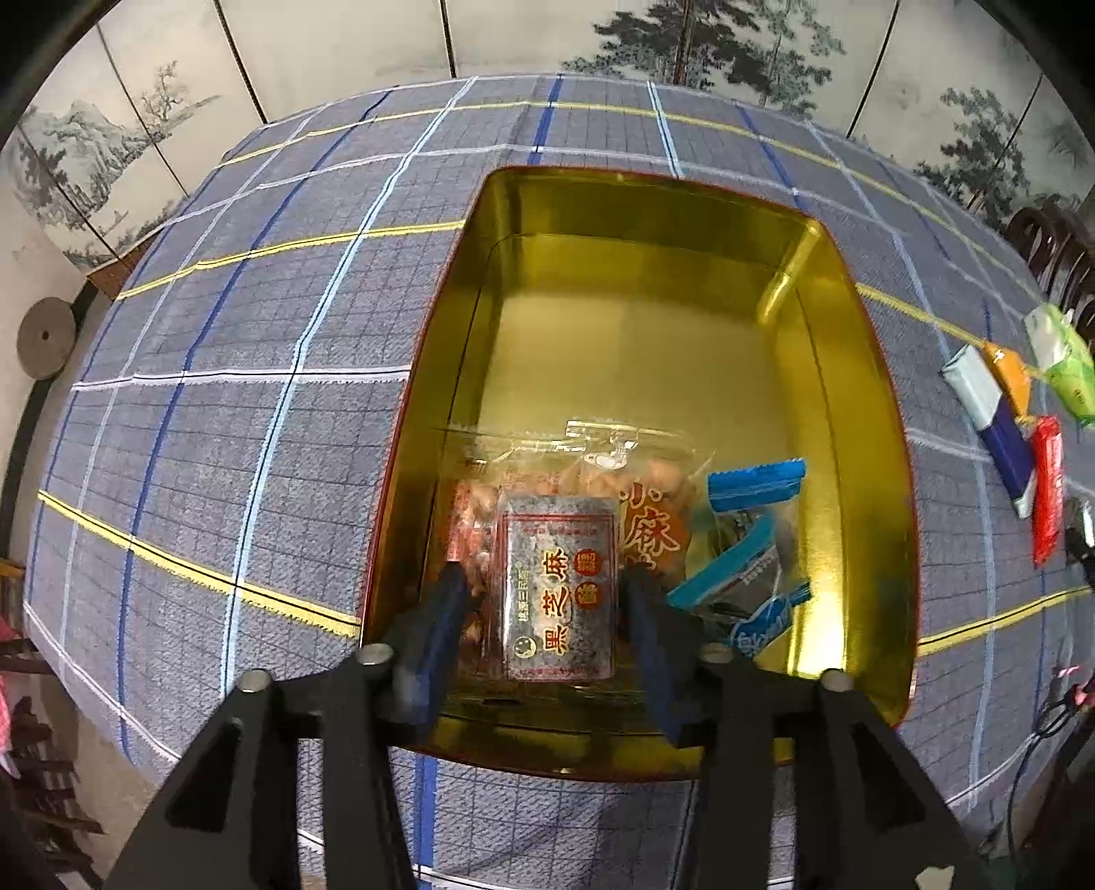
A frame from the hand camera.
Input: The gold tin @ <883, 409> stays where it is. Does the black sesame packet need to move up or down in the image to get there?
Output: up
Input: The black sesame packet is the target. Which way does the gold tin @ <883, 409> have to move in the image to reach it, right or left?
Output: left
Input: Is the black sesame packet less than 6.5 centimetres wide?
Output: Yes.
